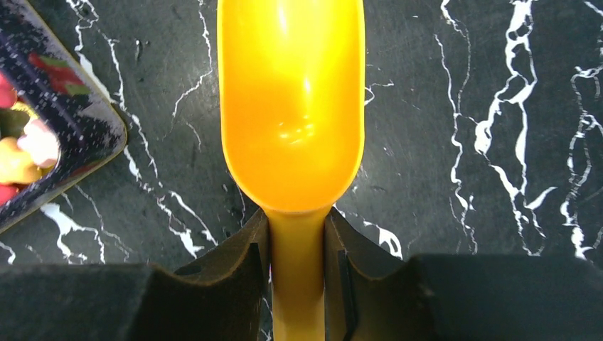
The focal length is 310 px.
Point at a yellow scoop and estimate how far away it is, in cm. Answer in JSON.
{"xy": [291, 40], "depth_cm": 13.8}
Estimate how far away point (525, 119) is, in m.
0.194
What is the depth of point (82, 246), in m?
0.179
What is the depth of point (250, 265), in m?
0.083
